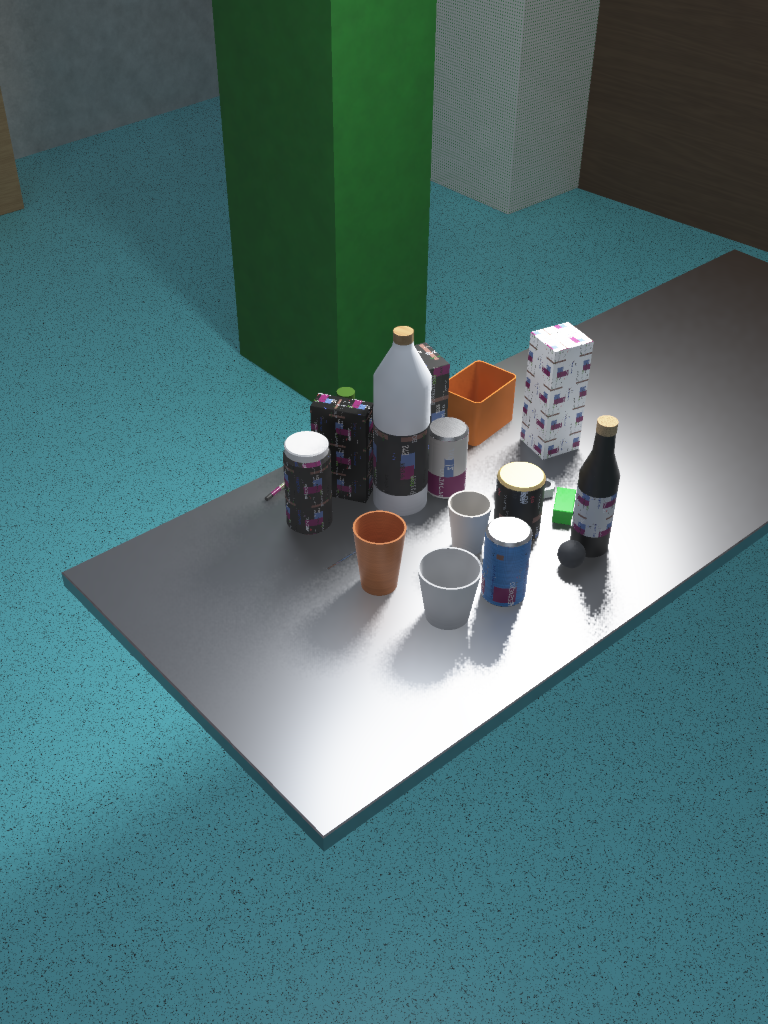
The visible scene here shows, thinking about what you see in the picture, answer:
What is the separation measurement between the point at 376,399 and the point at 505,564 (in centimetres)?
32.4

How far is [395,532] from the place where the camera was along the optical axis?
1670 millimetres

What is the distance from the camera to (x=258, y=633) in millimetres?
1618

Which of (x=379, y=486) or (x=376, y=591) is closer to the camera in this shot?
(x=376, y=591)

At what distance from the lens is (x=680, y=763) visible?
2371mm

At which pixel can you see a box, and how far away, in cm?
(555,389), 187.0 cm

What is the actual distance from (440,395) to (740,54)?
2.82 m

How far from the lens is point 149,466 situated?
125.07 inches

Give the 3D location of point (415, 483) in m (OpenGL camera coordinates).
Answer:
(0.050, 0.045, -1.798)

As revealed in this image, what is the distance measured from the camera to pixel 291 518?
177.8 centimetres

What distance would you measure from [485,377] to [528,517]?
15.68 inches

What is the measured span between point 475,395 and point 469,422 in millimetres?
136

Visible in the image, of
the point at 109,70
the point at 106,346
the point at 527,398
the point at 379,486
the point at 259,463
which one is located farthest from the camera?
the point at 109,70

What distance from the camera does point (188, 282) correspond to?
4045 millimetres

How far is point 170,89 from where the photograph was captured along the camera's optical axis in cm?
536.6

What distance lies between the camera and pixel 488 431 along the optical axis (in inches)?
78.53

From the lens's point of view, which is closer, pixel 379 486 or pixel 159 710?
pixel 379 486

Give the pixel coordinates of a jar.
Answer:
[307,482]

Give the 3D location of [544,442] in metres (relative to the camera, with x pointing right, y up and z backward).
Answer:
(0.271, 0.117, -1.931)
